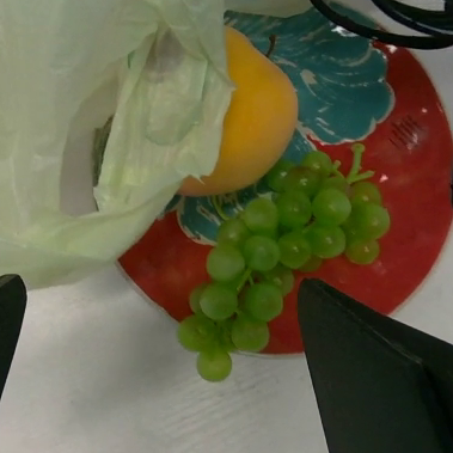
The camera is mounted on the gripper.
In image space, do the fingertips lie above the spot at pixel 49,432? Yes.
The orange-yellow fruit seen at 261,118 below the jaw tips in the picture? No.
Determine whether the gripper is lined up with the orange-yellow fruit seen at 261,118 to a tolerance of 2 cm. no
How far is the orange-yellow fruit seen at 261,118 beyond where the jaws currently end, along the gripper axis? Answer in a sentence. In the gripper's forward direction, the gap from the tips to the orange-yellow fruit seen at 261,118 measures 91 mm.
